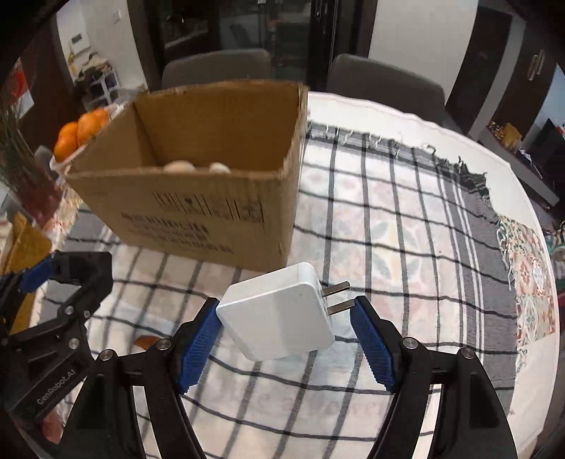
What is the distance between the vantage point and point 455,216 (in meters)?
0.288

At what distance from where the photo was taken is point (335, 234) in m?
0.267

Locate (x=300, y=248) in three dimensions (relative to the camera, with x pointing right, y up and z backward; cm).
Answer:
(1.8, -0.6, -25.7)

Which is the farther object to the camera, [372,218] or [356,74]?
[356,74]

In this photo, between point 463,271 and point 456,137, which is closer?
point 463,271

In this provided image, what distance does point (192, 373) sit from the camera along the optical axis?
7.1cm

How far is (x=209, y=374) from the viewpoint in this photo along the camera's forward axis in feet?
0.619

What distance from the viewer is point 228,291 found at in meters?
0.113

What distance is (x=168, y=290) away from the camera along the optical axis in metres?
0.231

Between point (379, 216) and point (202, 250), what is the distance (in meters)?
0.231

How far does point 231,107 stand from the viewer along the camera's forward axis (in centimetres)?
20.7

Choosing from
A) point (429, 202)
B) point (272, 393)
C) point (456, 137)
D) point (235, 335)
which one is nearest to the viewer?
point (235, 335)

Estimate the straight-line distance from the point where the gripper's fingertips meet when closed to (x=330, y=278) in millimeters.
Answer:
121

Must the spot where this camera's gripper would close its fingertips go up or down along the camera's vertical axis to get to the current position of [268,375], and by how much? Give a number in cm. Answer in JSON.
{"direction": "down", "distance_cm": 9.7}

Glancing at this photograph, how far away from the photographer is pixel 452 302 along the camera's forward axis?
0.221 m

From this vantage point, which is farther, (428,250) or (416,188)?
(416,188)

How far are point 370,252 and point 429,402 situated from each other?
211 millimetres

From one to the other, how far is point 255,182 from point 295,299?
0.063 meters

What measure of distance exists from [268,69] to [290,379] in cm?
66.3

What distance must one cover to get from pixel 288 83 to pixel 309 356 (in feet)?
0.912

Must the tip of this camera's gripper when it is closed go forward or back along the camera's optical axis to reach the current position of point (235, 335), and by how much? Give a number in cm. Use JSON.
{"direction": "back", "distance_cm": 2.2}

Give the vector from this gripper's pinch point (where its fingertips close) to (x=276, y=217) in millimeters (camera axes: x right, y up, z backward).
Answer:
(-7, 53, -8)

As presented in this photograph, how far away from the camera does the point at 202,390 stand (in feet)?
0.588

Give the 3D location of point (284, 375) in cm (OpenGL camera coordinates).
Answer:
(-0.1, -13.3, -19.1)

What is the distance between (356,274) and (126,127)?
34.9 centimetres

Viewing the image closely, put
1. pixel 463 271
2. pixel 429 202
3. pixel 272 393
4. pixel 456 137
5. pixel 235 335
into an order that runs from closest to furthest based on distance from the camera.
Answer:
pixel 235 335 → pixel 272 393 → pixel 463 271 → pixel 429 202 → pixel 456 137

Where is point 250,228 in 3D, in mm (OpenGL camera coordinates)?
(-25, 10, -152)
